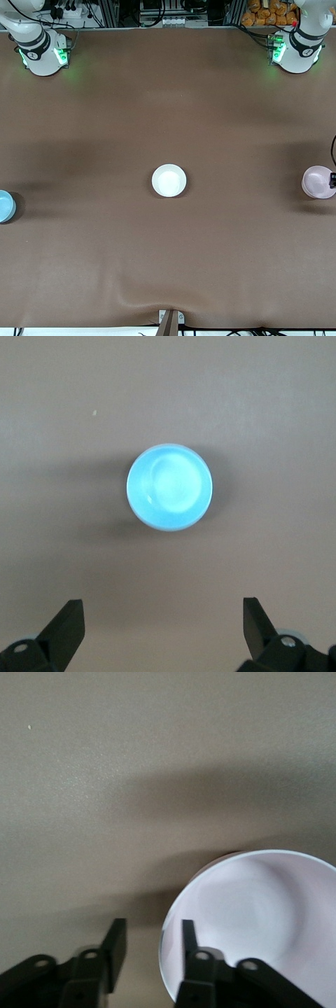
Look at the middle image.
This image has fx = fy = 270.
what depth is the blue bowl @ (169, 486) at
Roughly 42.4cm.

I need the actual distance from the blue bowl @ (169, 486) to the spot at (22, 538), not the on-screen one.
Roughly 26.5cm.

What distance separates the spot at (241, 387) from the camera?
Roughly 38.4cm.

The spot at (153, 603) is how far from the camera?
Roughly 47.6cm.

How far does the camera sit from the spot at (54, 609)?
Roughly 49.6cm.

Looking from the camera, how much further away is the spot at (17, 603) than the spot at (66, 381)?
Roughly 9.7cm.

